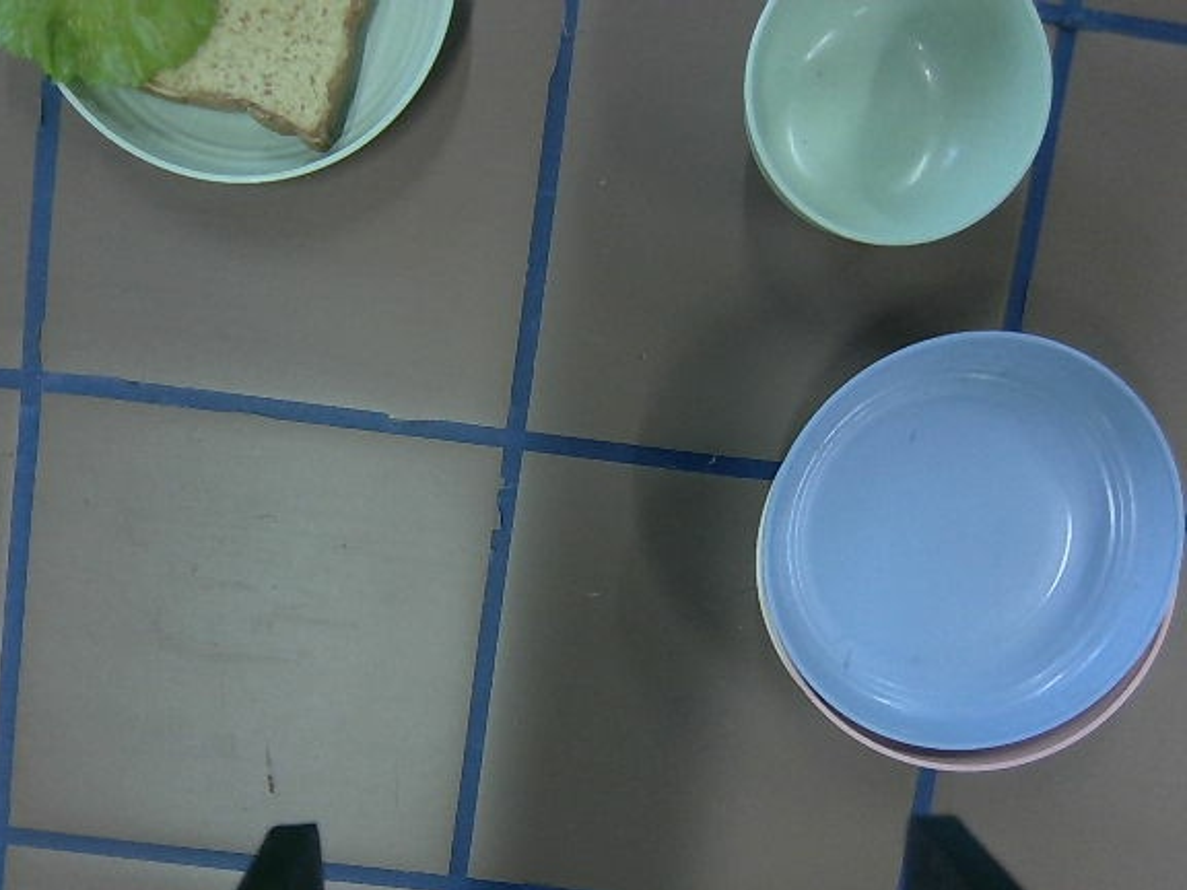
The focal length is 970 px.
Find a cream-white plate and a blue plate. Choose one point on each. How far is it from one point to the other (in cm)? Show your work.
Cream-white plate: at (213, 145), depth ≈ 45.7 cm
Blue plate: at (969, 546), depth ≈ 48.8 cm
Gap across the image ≈ 41.9 cm
Depth gap = 48.8 - 45.7 = 3.1 cm
Total distance = √(gap across the image² + depth gap²) = √(41.9² + 3.1²) = 42.0 cm
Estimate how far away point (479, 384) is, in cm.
48.4
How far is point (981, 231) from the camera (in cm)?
47.6
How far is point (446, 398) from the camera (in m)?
0.48
